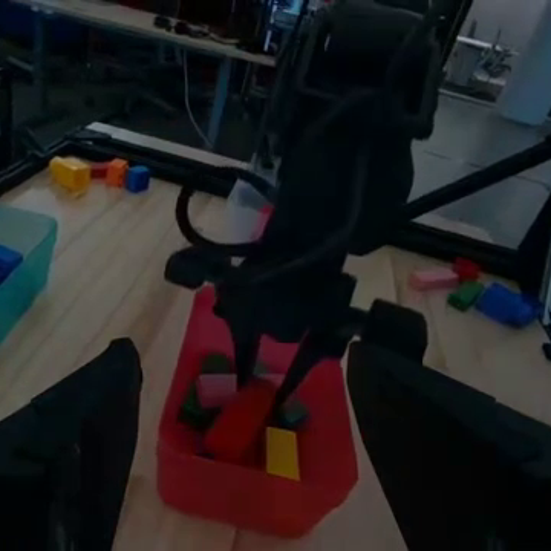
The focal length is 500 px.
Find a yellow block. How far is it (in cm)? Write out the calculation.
Location: (71, 170)
Opposite edges: (49, 163), (88, 183)
Size in the image = √((88 − 49)² + (183 − 163)²) = 44 px
Real size ≈ 6.4 cm
Depth = focal length × real size / size in the image = 500 × 6.4 / 44 = 72.7 cm
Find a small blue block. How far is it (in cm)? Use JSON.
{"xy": [138, 175], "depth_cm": 72.1}
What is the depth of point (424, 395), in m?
0.078
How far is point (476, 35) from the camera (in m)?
4.614
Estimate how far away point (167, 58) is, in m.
3.634
